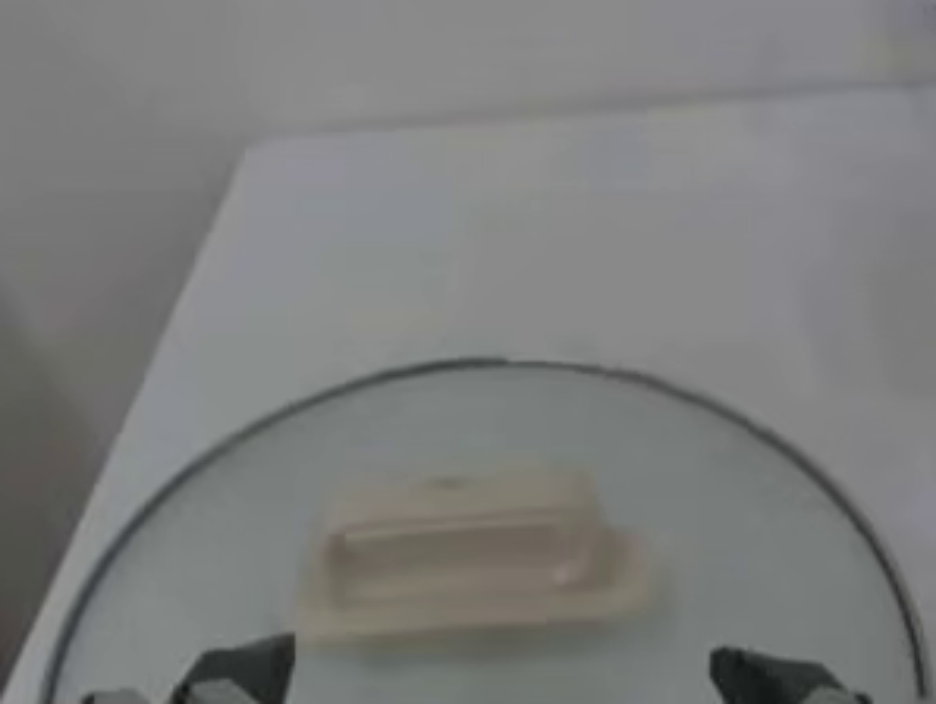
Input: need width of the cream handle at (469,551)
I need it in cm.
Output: 4.7
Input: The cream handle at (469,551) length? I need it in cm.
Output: 10.3
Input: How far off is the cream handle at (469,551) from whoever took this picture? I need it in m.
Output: 0.315
